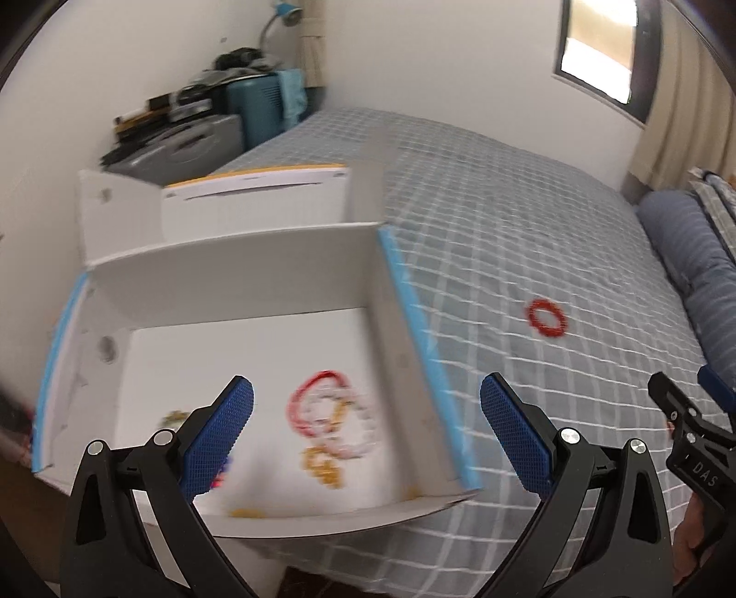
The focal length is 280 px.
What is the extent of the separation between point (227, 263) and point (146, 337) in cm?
17.1

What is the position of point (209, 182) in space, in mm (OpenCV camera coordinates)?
(-266, -203, 397)

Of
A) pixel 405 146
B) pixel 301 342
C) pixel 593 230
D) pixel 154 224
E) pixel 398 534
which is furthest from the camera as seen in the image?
pixel 405 146

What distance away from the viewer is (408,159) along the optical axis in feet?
2.538

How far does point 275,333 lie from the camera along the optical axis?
306mm

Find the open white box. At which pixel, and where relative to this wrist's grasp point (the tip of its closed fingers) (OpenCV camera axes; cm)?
(239, 272), offset (-12.4, -6.5, 12.9)

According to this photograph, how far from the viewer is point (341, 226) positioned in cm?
24.5

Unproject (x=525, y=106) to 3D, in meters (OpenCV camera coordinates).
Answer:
(0.643, -0.792, 0.799)

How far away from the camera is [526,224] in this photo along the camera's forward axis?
22.86 inches

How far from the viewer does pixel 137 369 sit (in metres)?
0.252

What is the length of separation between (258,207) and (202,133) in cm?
49.3

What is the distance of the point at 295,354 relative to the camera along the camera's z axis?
0.957ft

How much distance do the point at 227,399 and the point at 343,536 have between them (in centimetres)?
18.8

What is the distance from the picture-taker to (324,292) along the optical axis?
306 millimetres

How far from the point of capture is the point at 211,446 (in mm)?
72

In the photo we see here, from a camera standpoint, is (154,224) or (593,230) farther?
(593,230)

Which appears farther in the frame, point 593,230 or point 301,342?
point 593,230

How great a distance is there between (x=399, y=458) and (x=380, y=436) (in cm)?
2.7
